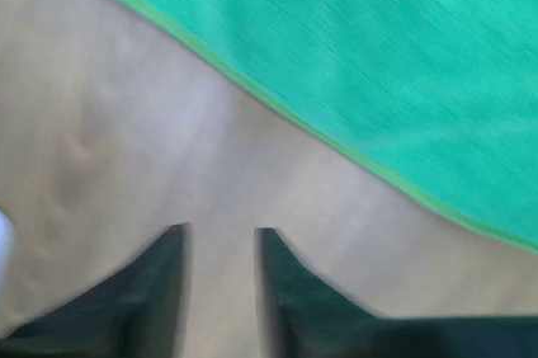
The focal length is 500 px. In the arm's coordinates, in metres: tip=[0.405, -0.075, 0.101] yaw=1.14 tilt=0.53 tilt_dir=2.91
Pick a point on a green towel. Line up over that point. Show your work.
Green towel: pixel (402, 34)
Going straight down, the gripper lands at: (249, 151)
Offset right in the picture: about 0.063 m
Offset up in the picture: about 0.051 m
Picture right, in the arm's axes = (cos(yaw), sin(yaw)) = (cos(1.14), sin(1.14)) = (0.418, 0.909)
Picture up, in the arm's axes = (-sin(yaw), cos(yaw)) = (-0.909, 0.418)
Move = offset right * picture right + offset up * picture up = 0.063 * (0.418, 0.909) + 0.051 * (-0.909, 0.418) = (-0.020, 0.079) m
New position = tip + move = (0.405, -0.075) + (-0.020, 0.079) = (0.385, 0.004) m
Distance to move = sqrt((-0.020)^2 + 0.079^2) = 0.081 m
Already lined up (within 0.02 m)? 0.081 >= 0.02, so no
